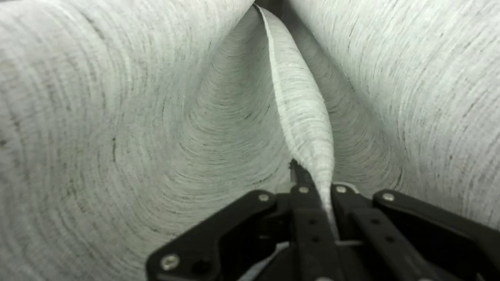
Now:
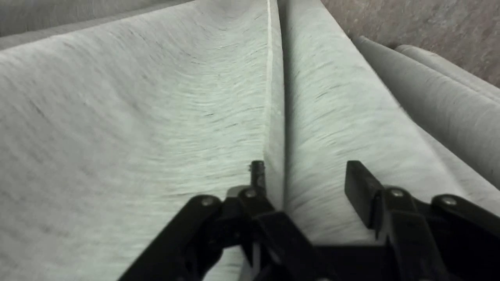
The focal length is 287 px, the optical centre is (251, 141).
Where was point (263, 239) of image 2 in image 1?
on the gripper
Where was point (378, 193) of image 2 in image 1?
on the gripper
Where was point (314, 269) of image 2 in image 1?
on the gripper
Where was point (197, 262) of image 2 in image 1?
on the gripper
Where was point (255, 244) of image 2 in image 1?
on the gripper
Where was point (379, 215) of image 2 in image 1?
on the gripper
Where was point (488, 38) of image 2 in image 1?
out of view
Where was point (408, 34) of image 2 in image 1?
out of view
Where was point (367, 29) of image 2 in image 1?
out of view
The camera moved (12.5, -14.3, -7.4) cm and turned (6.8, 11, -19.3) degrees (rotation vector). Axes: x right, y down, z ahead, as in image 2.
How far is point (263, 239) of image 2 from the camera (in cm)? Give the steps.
Same point in image 1: it moves with the camera, so can't triangulate
Depth ≈ 9.3 cm
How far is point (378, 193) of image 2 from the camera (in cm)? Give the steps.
Same point in image 1: it moves with the camera, so can't triangulate
Depth ≈ 12.9 cm
